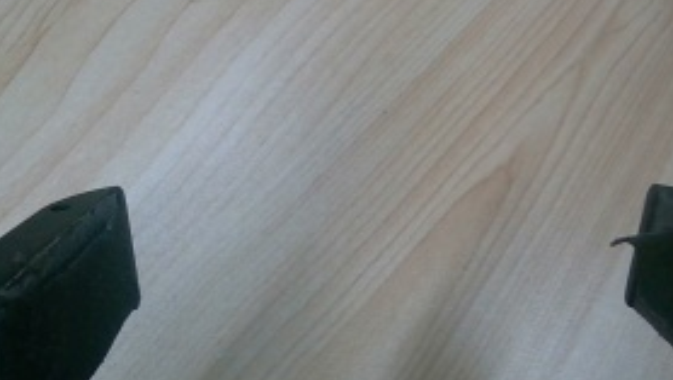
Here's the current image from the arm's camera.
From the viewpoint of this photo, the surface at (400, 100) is 16.2 centimetres away.
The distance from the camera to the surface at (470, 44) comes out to 17.5 centimetres.
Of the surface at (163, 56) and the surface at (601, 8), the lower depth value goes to the surface at (163, 56).
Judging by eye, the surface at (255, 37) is 16.9 centimetres from the camera.
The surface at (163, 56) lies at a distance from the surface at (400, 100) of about 7.4 centimetres.
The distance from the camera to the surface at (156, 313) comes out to 12.6 centimetres.
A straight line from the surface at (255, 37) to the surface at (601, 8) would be 12.5 centimetres long.
